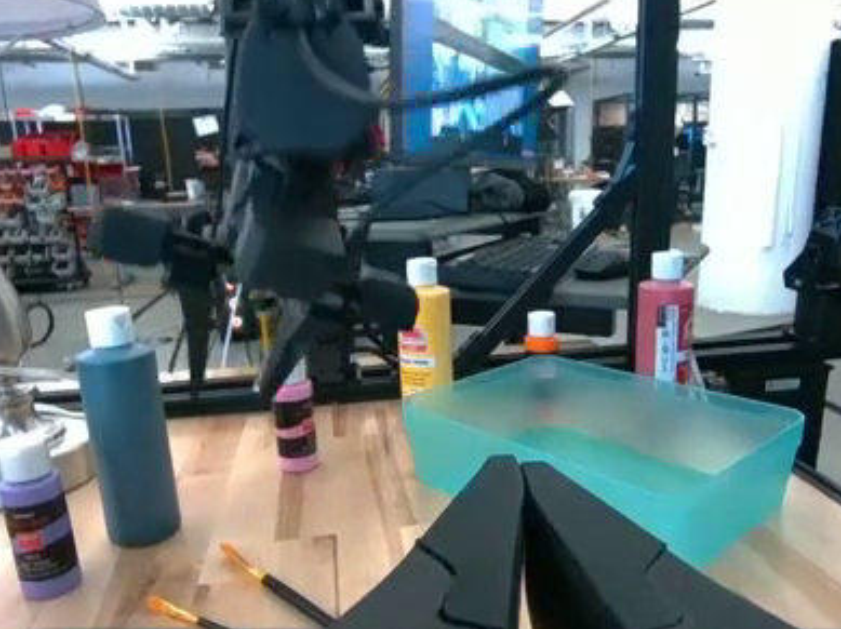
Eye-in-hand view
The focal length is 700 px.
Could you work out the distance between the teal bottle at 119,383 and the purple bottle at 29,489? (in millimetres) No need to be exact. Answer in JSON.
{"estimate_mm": 83}

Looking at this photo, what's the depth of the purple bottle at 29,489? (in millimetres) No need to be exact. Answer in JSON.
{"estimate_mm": 417}

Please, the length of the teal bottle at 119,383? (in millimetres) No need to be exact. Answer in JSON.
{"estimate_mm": 170}

